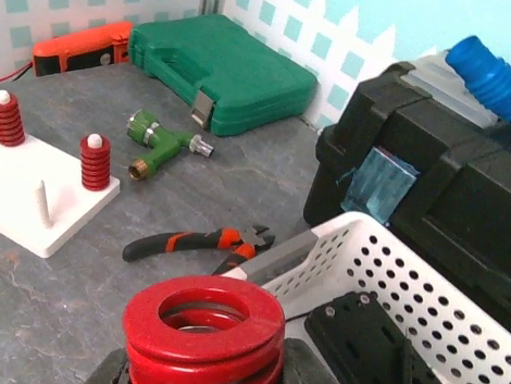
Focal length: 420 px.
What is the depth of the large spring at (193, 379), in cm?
7.7
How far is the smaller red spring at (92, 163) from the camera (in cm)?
42.0
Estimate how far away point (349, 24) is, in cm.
56.3
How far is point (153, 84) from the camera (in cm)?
63.9
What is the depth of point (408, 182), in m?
0.34
